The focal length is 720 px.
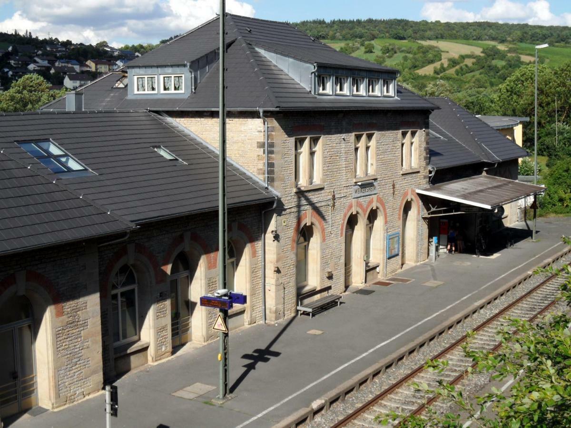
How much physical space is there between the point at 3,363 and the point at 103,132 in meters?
7.98

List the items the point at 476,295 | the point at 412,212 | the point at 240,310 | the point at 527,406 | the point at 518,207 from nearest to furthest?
the point at 527,406, the point at 240,310, the point at 476,295, the point at 412,212, the point at 518,207

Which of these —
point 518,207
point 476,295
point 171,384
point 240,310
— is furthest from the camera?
point 518,207

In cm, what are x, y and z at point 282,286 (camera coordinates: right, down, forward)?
(-10, 232, 2303)

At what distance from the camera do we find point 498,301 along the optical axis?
26.0m

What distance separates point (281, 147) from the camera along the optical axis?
74.0ft

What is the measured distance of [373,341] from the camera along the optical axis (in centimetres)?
2089

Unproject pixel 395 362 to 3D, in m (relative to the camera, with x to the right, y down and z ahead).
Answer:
(2.90, 3.92, 18.89)

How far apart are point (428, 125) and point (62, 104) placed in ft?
53.9

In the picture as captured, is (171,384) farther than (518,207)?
No

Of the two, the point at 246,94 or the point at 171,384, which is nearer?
the point at 171,384

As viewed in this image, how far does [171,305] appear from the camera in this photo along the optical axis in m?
20.0

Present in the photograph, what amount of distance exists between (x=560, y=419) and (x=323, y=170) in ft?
58.5

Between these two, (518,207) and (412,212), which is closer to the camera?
(412,212)

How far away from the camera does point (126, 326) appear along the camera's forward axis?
18375mm

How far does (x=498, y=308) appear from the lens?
82.3 ft

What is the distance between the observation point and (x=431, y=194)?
31.1m

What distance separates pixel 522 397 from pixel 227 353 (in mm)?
9918

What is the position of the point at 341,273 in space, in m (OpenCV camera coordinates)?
(2.09, 2.21, 26.52)

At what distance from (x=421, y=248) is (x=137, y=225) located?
60.3 feet

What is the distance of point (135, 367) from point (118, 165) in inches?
214

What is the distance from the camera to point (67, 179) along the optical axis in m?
17.4

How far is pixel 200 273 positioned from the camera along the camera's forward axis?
20203 millimetres
